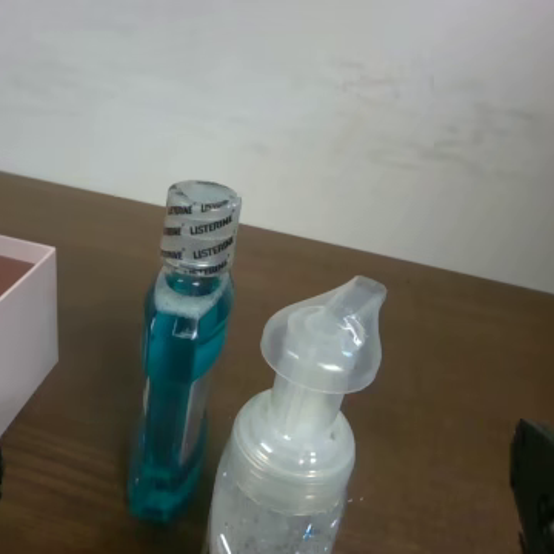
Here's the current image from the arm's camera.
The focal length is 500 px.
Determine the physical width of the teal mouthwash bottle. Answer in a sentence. The teal mouthwash bottle has a width of 1.3 in.
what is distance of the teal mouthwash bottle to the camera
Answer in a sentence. The teal mouthwash bottle lies at roughly 8.3 in from the camera.
